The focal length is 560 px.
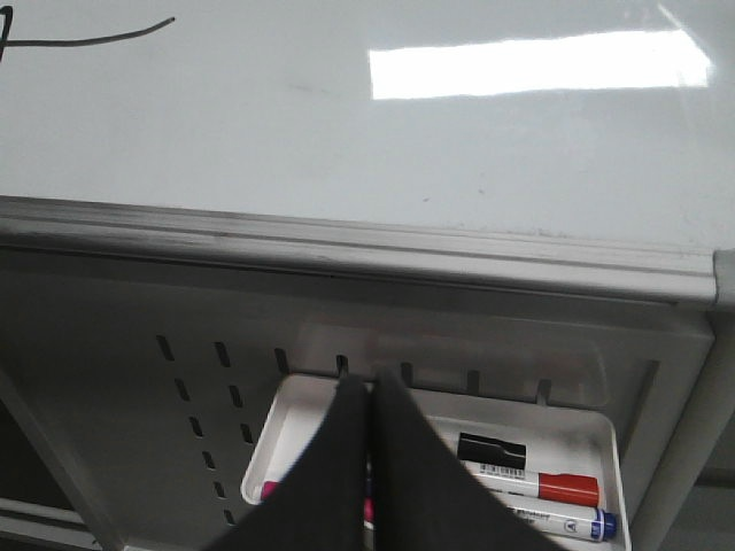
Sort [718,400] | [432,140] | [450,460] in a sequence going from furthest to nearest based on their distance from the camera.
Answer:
[718,400] > [432,140] > [450,460]

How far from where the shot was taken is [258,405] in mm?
383

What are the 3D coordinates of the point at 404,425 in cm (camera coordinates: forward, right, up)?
(9.0, 0.5, -2.6)

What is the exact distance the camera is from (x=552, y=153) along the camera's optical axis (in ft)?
0.737

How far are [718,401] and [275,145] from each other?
25.0 cm

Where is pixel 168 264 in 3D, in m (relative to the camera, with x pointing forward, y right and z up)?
(0.302, -0.109, -0.001)

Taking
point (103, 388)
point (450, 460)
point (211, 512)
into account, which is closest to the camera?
point (450, 460)

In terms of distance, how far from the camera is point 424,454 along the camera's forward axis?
0.082 meters

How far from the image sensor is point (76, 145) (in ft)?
0.852

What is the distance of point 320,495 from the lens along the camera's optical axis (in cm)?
7.2

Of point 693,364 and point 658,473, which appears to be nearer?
point 693,364

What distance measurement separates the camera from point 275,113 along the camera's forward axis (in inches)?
9.71

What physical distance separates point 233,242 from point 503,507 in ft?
0.605

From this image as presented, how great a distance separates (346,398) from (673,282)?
15.8 centimetres

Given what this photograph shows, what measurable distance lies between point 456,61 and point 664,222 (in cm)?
10.5

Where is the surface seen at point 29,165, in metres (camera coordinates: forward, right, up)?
(0.262, -0.158, 0.045)

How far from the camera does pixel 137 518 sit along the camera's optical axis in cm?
53.0

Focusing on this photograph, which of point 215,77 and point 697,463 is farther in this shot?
point 697,463

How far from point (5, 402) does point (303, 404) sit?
0.253 m

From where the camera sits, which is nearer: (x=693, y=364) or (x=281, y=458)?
(x=693, y=364)

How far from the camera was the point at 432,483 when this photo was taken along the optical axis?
7.5 centimetres

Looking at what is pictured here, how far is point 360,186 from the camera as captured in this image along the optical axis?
235 millimetres

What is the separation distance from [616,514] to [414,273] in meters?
0.179
